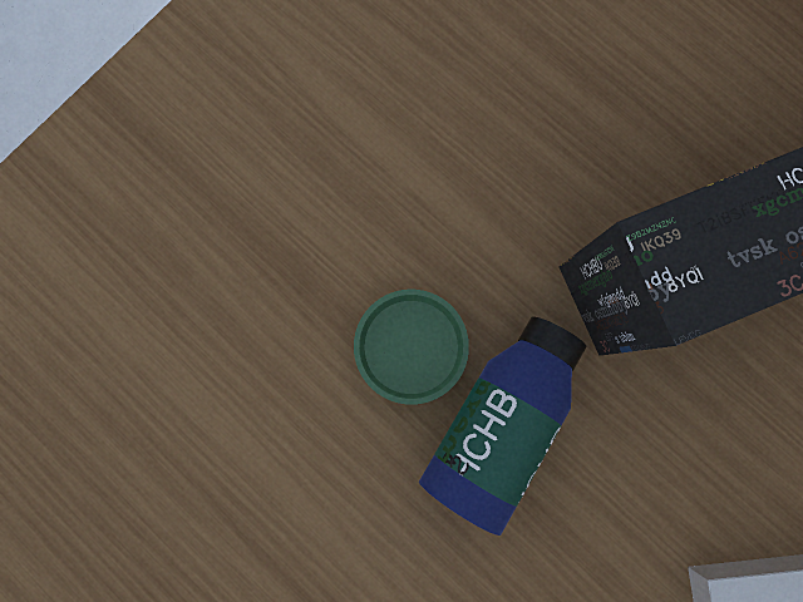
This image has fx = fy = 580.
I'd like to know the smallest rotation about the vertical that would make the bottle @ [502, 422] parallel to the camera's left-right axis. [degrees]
approx. 59 deg

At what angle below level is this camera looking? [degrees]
approx. 82 deg

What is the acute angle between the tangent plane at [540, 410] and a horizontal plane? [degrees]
approx. 17 deg

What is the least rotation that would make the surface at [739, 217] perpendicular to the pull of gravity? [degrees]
approx. 0 deg

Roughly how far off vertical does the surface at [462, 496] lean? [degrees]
approx. 77 deg

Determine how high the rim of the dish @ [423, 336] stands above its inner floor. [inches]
approx. 0.3 inches

